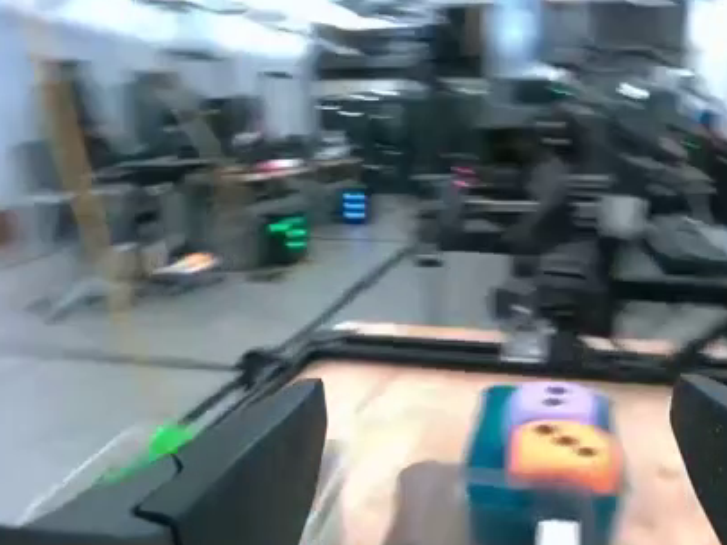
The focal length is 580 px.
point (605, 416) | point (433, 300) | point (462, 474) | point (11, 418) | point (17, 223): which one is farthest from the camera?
point (17, 223)

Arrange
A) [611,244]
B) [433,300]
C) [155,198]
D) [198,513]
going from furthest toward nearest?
[155,198], [433,300], [611,244], [198,513]

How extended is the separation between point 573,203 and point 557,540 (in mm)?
288

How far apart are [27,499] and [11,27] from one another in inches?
164.33

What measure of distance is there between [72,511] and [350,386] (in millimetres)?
723

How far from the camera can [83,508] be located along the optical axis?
0.065 metres

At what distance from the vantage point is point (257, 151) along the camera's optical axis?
5.040m

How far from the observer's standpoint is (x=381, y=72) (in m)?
5.019

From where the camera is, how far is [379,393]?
745 mm

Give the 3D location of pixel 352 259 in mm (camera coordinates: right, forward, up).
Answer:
(-78, 5223, 116)

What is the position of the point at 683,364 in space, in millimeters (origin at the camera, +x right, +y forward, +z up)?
(418, 709, -121)

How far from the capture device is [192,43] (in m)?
5.154

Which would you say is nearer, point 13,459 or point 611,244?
point 611,244

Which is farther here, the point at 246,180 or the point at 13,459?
the point at 246,180

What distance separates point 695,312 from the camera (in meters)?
0.971

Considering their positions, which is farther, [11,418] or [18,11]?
[18,11]

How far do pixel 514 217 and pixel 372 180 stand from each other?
488.8 cm

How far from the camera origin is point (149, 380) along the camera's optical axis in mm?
3042

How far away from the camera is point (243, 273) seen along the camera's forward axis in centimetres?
499.6

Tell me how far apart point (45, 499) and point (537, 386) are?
0.413 metres

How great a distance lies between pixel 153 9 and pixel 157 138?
3.908 ft

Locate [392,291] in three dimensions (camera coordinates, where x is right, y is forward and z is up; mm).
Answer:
(222, 4291, -140)

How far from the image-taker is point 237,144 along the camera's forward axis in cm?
491.6
